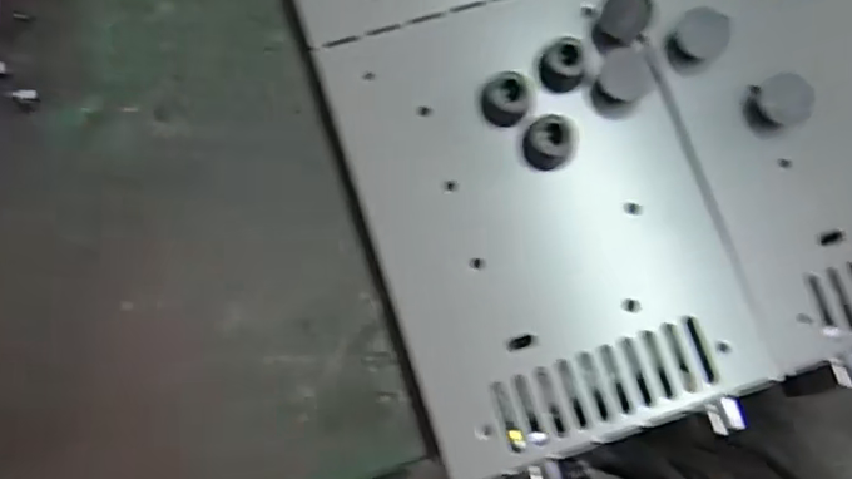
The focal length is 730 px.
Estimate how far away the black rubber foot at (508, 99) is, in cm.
32.8
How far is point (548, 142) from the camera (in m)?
0.32
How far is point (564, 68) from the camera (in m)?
0.33
